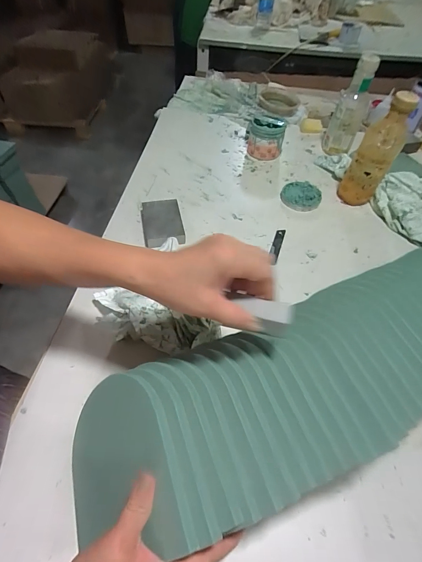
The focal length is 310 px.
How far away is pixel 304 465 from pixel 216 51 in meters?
1.55

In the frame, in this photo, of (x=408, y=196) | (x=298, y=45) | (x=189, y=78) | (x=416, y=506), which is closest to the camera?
(x=416, y=506)

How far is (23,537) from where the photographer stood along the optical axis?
309 millimetres

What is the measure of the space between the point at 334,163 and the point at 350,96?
14.2 cm

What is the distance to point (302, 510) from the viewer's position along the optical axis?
0.34m

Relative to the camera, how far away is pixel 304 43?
1268 millimetres

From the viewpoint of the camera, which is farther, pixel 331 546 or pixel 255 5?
pixel 255 5

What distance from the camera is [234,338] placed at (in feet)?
1.21

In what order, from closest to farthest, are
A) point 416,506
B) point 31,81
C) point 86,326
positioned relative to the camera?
point 416,506
point 86,326
point 31,81

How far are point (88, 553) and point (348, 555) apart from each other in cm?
26.2

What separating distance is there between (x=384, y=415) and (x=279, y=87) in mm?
1010

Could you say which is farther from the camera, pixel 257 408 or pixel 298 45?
pixel 298 45

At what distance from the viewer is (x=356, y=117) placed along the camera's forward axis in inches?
29.11

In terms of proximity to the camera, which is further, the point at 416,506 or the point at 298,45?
the point at 298,45

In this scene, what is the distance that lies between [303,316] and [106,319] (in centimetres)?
27.1

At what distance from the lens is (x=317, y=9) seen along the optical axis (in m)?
1.44

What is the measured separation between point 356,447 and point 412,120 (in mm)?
945

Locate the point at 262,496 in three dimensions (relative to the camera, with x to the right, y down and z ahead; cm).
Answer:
(4.3, 18.0, 25.5)

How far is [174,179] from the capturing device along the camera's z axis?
26.74 inches

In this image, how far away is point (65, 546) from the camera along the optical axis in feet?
1.01

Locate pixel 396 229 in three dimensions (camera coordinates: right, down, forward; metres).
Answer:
(0.374, -0.104, 0.617)

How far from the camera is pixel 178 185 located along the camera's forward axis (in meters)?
0.67

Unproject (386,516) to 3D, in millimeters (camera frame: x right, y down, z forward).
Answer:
(195, 262, 340)
